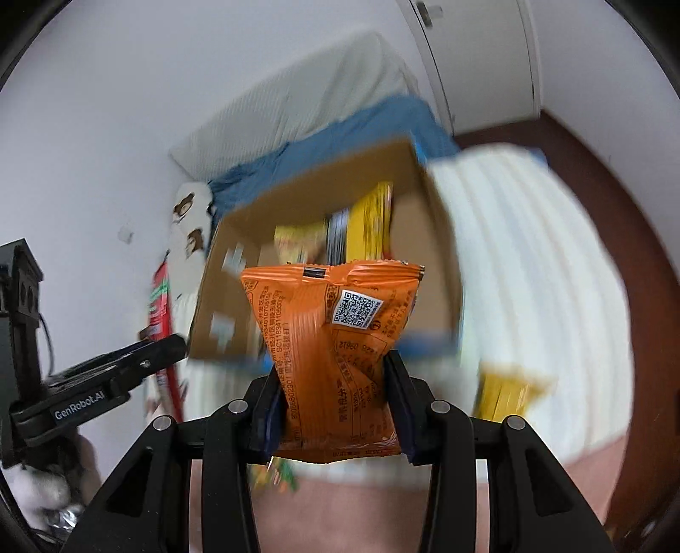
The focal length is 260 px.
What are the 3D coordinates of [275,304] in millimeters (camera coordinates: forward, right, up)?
(91, -22, -6)

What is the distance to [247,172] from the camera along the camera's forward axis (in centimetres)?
139.6

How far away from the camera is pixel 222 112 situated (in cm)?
119.6

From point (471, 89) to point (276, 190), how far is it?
1831 millimetres

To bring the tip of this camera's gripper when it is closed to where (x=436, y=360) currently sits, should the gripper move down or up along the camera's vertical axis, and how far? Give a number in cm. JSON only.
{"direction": "down", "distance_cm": 5.0}

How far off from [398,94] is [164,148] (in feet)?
5.040

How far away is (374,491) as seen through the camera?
0.838 ft

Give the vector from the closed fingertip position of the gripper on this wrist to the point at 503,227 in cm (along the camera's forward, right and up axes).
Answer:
(17.3, 22.4, 11.6)

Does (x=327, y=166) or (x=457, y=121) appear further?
(x=457, y=121)

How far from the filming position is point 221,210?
131.1cm

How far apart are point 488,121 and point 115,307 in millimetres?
2645

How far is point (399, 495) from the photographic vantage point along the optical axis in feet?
0.786

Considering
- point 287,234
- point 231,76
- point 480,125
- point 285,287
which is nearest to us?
point 285,287

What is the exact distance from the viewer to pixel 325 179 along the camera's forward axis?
387 millimetres

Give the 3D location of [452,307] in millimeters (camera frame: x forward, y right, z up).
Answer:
(293, 136, -26)

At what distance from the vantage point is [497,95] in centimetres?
129.5

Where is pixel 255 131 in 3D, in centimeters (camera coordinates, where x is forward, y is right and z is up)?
(132.7, -50.1, 92.8)

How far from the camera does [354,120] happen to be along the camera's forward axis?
1247 mm

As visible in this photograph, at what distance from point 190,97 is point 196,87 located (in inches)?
3.01

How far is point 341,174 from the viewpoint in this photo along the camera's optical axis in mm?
379

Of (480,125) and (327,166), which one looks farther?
(480,125)

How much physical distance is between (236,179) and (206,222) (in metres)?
0.372

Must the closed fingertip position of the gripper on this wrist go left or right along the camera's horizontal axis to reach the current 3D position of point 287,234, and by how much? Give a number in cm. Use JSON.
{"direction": "left", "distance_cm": 8.6}

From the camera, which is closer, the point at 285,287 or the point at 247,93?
the point at 285,287

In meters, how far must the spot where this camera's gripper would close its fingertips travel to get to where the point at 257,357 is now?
0.317

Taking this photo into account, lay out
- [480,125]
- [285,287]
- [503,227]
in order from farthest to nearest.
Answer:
[480,125] > [503,227] > [285,287]

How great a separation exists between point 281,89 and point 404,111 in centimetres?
69.6
